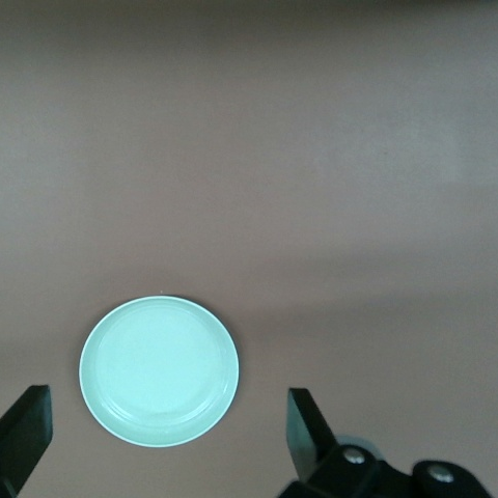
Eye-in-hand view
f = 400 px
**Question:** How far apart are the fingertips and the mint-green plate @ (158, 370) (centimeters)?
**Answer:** I estimate 37.3 centimeters.

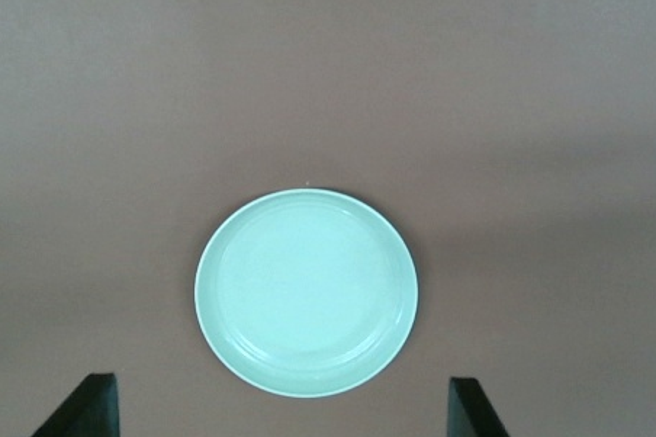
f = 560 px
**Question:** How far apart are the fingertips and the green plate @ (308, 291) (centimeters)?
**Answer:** I estimate 36.0 centimeters.

